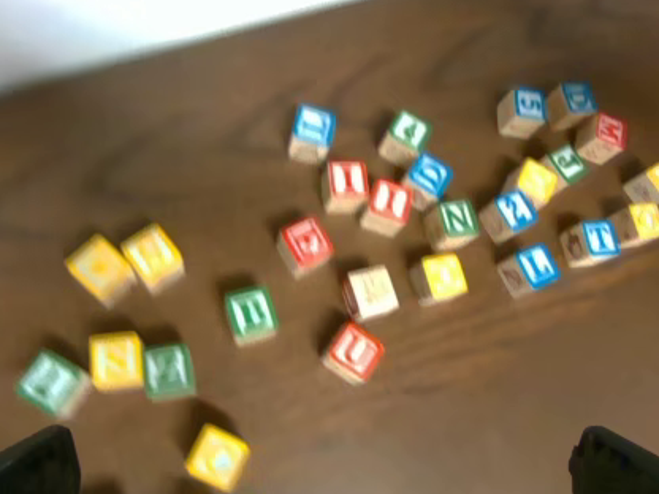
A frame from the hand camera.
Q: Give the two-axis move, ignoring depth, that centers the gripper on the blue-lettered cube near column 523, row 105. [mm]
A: Right 178 mm and up 7 mm
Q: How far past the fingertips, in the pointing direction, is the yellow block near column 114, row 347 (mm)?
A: Around 205 mm
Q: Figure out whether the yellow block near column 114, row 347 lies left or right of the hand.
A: Left
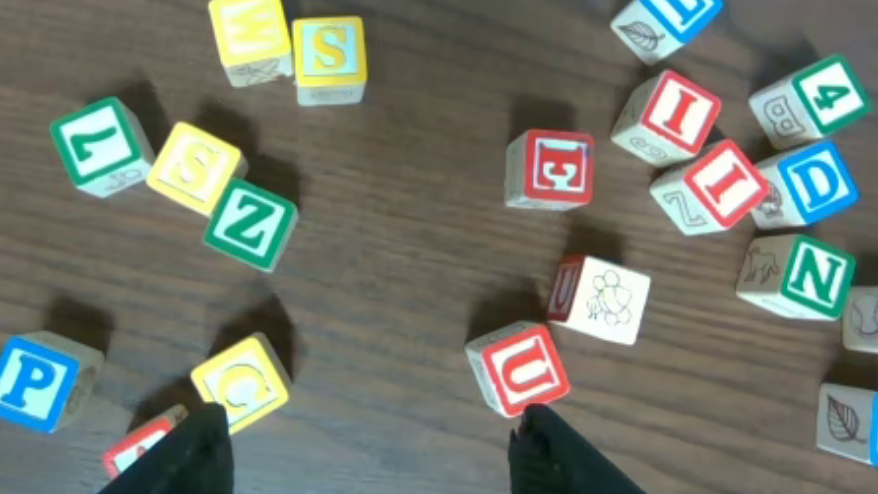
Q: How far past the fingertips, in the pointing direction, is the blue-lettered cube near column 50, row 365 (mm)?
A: Around 126 mm
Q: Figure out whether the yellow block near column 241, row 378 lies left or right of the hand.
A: Left
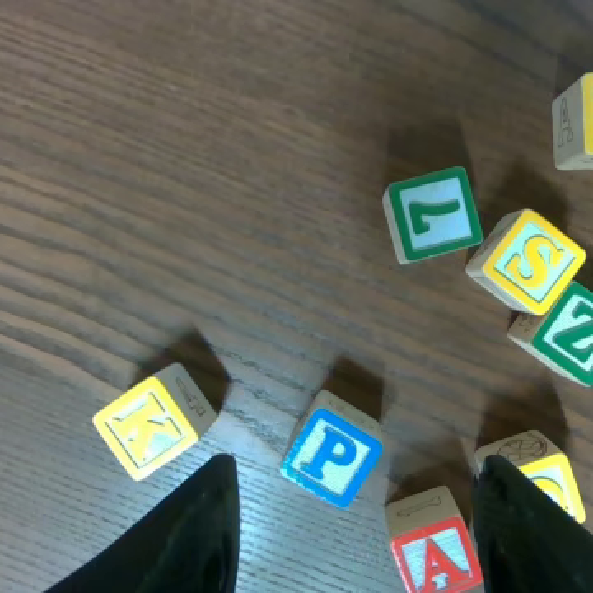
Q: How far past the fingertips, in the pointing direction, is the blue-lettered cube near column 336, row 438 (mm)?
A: Around 86 mm
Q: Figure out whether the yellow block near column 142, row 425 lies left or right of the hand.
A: Left
